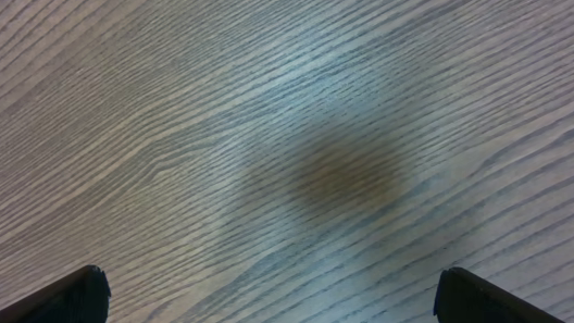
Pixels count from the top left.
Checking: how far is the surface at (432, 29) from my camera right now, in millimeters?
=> 207
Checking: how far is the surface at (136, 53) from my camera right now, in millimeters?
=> 233
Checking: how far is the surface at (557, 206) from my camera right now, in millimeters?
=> 206
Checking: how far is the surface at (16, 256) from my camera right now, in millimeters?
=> 260
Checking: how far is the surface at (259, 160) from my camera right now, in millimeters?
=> 228
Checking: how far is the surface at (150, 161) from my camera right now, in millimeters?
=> 238
